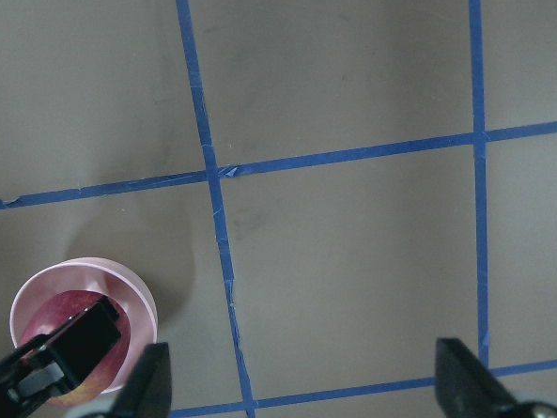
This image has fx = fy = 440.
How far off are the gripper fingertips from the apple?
approximately 10.0 in
